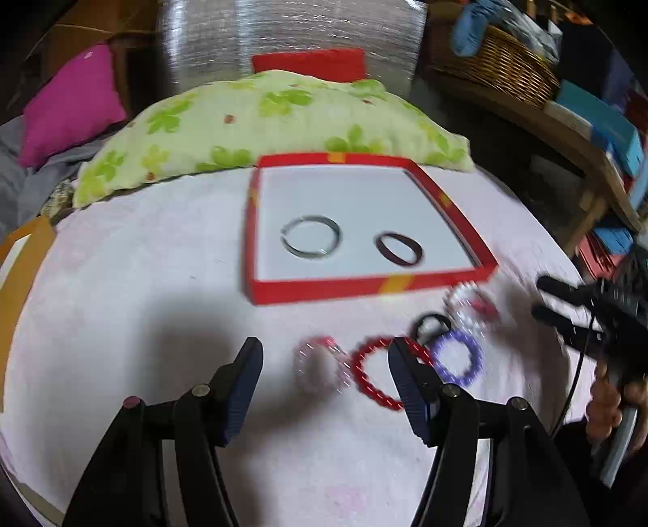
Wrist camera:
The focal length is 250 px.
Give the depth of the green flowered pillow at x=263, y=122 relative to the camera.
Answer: Looks like 35.4 cm.
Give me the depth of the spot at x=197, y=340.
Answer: Depth: 18.7 cm.
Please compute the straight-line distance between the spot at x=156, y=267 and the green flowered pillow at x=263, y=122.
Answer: Best guess: 29.3 cm.
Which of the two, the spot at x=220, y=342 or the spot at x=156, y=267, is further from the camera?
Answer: It would be the spot at x=156, y=267.
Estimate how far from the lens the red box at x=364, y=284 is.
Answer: Approximately 21.0 cm.
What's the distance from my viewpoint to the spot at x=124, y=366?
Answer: Somewhere near 15.7 cm.
